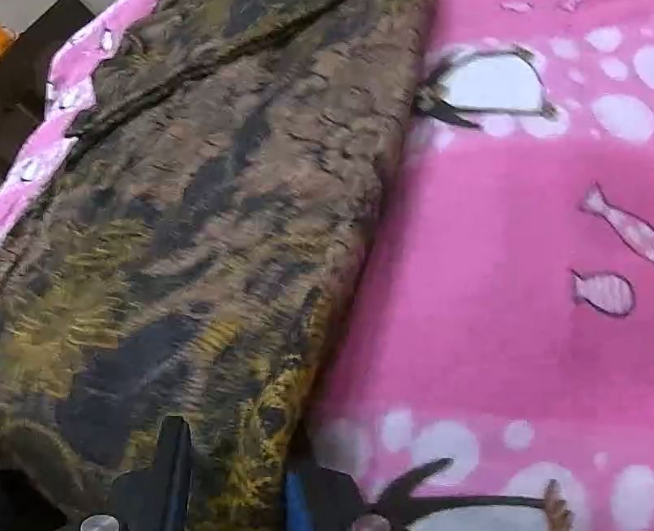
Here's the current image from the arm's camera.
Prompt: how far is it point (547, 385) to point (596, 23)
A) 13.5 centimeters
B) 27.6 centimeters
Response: A)

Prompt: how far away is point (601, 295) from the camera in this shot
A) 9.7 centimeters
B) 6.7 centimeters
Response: A)

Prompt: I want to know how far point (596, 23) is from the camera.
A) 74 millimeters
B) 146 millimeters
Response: B)

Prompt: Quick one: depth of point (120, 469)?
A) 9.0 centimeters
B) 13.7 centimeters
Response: B)

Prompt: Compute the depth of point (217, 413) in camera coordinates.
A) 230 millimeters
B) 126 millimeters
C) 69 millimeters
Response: B)

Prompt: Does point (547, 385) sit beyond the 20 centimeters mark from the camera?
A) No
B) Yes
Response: A)

